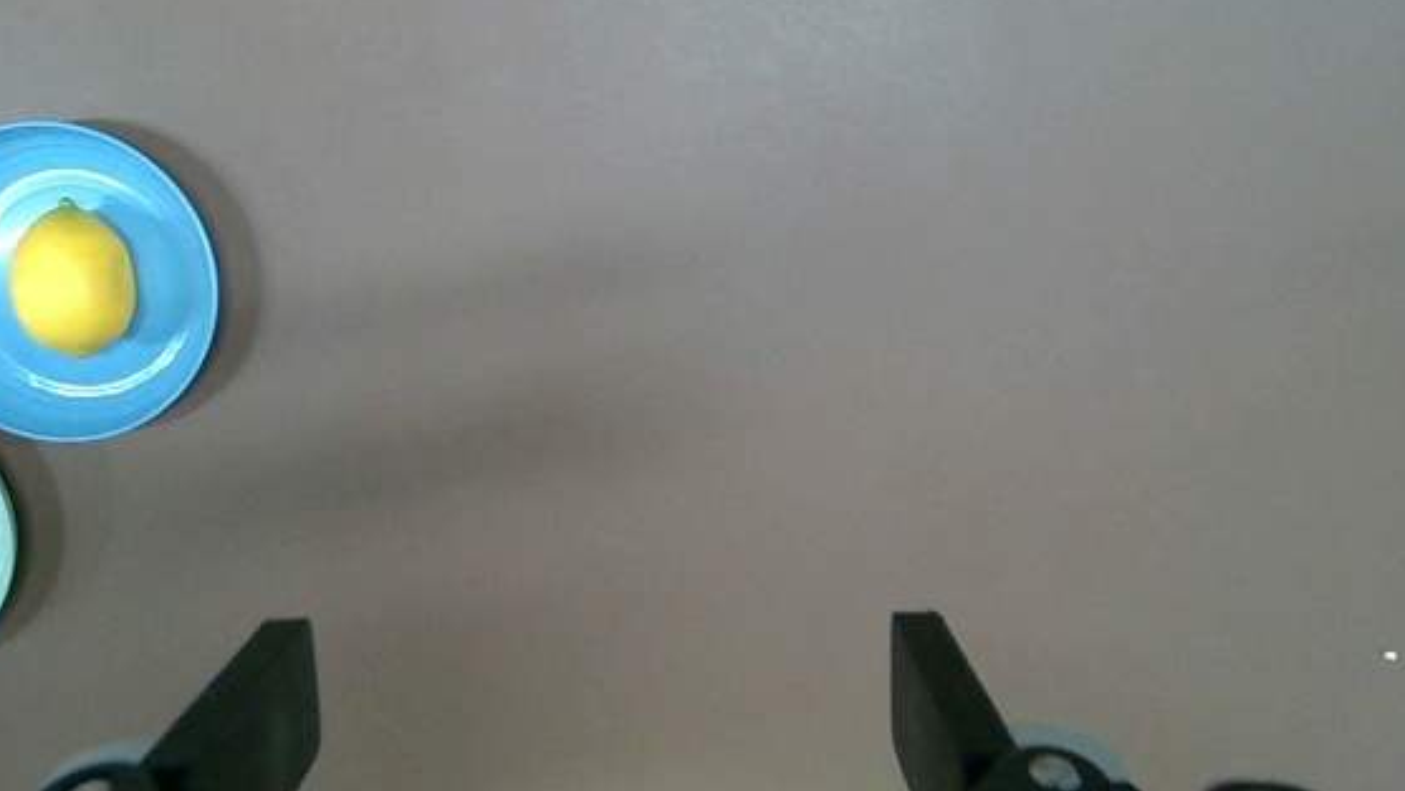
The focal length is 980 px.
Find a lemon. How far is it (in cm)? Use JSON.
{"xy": [72, 281], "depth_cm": 55.4}
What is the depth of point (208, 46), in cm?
59.2
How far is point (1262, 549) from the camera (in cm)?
64.7
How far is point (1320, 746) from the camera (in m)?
0.669
